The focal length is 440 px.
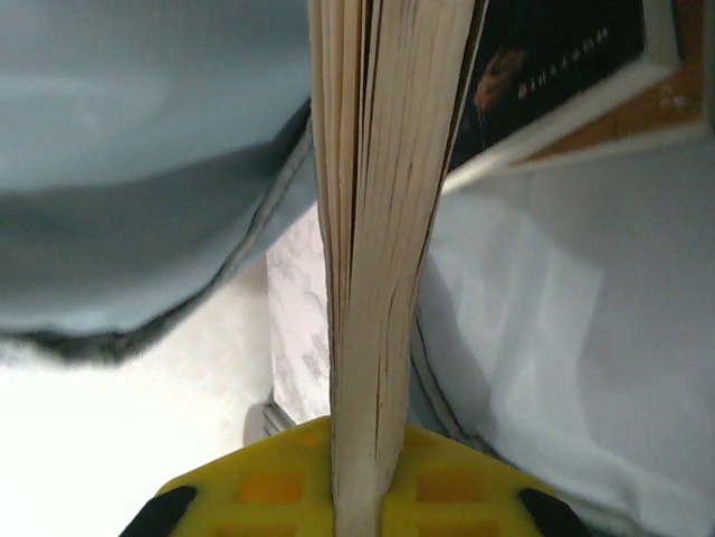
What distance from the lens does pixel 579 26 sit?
147 mm

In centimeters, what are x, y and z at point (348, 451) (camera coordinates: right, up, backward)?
(-0.1, -2.5, -6.2)

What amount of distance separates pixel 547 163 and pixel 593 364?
0.101m

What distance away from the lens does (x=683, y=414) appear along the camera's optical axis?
18.1 centimetres

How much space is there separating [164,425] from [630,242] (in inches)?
30.13

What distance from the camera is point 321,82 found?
2.07 inches

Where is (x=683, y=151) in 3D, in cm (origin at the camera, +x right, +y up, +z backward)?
(12.9, 4.8, -17.3)

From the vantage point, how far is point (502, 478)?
0.220 ft

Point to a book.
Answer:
(373,224)

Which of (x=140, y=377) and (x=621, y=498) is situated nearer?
(x=621, y=498)

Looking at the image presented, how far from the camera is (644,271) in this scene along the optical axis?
0.191 meters

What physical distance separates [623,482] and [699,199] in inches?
5.22

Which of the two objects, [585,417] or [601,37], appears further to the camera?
[585,417]

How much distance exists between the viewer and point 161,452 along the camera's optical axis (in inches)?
29.44

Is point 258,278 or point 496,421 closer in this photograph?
point 496,421

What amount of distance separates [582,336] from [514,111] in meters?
0.117

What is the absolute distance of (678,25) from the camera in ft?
0.429

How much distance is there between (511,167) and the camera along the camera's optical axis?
218mm
